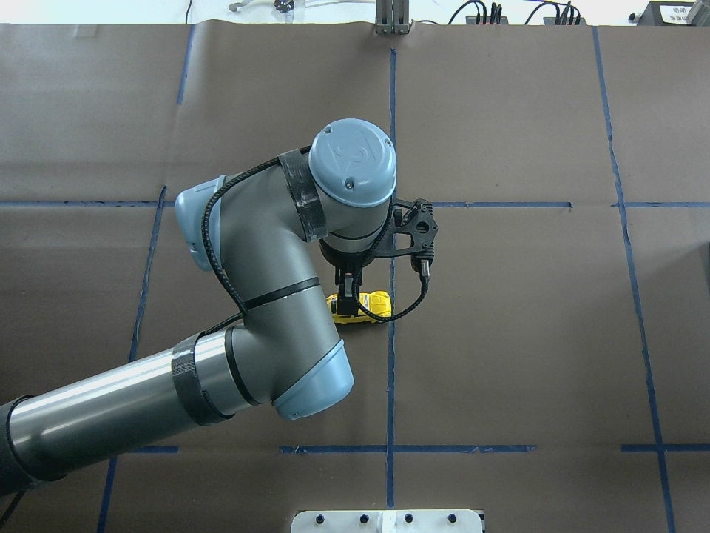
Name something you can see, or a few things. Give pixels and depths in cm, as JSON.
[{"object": "aluminium frame post", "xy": [391, 17], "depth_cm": 99.2}, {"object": "black box with metal cylinder", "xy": [674, 12], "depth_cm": 109.8}]
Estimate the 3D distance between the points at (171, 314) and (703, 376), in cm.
83.7
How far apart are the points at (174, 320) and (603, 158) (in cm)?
78.6
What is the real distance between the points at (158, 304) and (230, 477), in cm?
29.5
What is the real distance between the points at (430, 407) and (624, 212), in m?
0.472
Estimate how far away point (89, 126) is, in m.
0.945
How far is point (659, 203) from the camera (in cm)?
90.1
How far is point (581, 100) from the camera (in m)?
0.981
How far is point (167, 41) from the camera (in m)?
1.023
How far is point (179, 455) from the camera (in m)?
0.752
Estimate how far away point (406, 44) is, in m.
1.022
